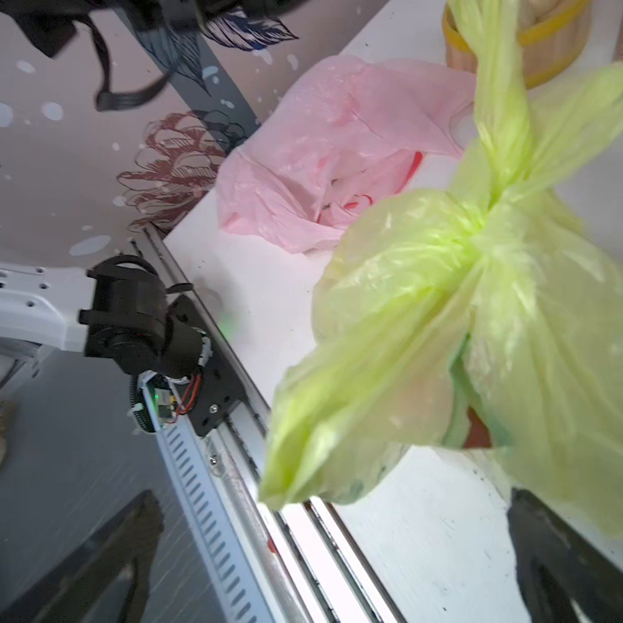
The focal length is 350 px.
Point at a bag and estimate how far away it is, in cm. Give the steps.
Location: (348, 135)
Opposite edges: (223, 229), (446, 67)
Apparent size = √((446 - 223)² + (229 - 67)²) = 276 px
Physical size ≈ 36.6 cm
Distance = focal length · physical size / apparent size = 350 · 36.6 / 276 = 46.4 cm
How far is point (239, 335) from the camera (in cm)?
44.8
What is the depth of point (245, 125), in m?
0.661
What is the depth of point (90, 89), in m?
0.501
